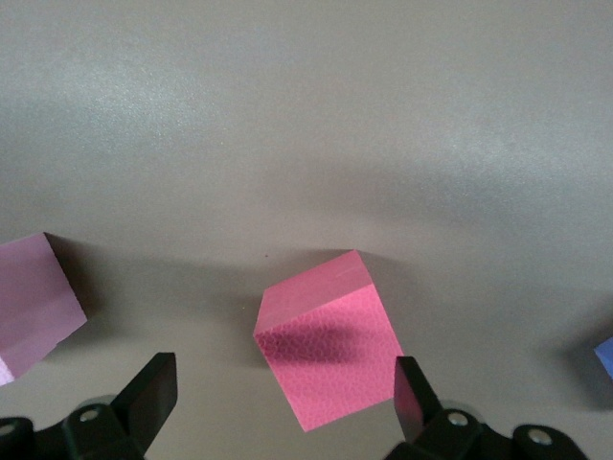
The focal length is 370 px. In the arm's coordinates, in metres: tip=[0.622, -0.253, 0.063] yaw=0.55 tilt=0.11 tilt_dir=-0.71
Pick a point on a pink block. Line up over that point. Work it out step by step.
Pink block: pixel (34, 301)
Where the gripper would land: (286, 361)
Gap right in the picture: about -0.135 m
Gap up in the picture: about 0.023 m
Picture right, in the arm's axes = (cos(yaw), sin(yaw)) = (cos(0.55), sin(0.55)) = (0.853, 0.523)
Picture up, in the arm's axes = (-sin(yaw), cos(yaw)) = (-0.523, 0.853)
Move = gap right * picture right + gap up * picture up = -0.135 * (0.853, 0.523) + 0.023 * (-0.523, 0.853) = (-0.127, -0.051) m
Target = tip + move = (0.622, -0.253) + (-0.127, -0.051) = (0.495, -0.304) m
Length of the move = sqrt((-0.127)^2 + (-0.051)^2) = 0.137 m
Lined up before moving (within 0.02 m)? 0.137 >= 0.02, so no
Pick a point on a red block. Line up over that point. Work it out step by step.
Red block: pixel (330, 351)
Where the gripper would land: (286, 361)
Gap right in the picture: about 0.021 m
Gap up in the picture: about 0.005 m
Picture right, in the arm's axes = (cos(yaw), sin(yaw)) = (cos(0.55), sin(0.55)) = (0.853, 0.523)
Picture up, in the arm's axes = (-sin(yaw), cos(yaw)) = (-0.523, 0.853)
Move = gap right * picture right + gap up * picture up = 0.021 * (0.853, 0.523) + 0.005 * (-0.523, 0.853) = (0.015, 0.015) m
Target = tip + move = (0.622, -0.253) + (0.015, 0.015) = (0.637, -0.238) m
Length of the move = sqrt(0.015^2 + 0.015^2) = 0.021 m
Lined up before moving (within 0.02 m)? 0.021 >= 0.02, so no
